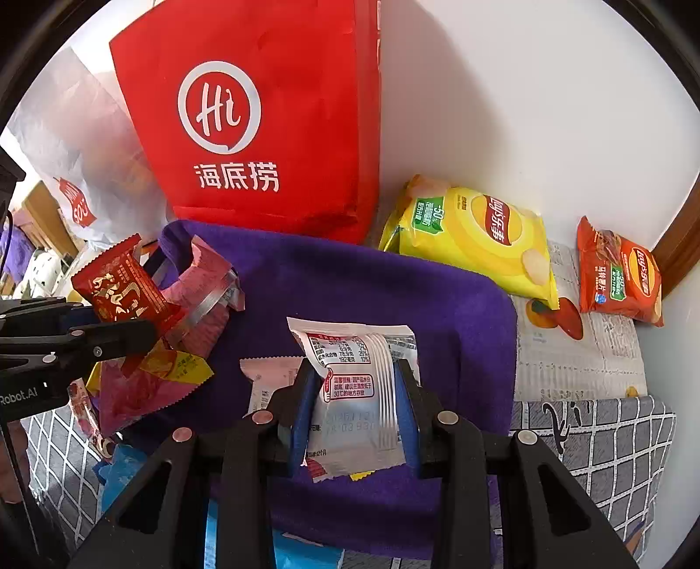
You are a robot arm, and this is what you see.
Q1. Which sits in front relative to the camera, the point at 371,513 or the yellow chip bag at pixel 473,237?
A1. the point at 371,513

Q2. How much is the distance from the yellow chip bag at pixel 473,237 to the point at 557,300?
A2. 112mm

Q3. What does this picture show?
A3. A robot gripper holds a small packet over a purple cloth, with other snack packets, a red paper bag and a second robot arm around it.

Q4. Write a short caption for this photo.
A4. Robot arms picking up packaged snacks from a purple cloth.

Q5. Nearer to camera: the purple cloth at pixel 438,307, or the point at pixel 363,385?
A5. the point at pixel 363,385

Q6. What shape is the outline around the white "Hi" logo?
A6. It is a circle.

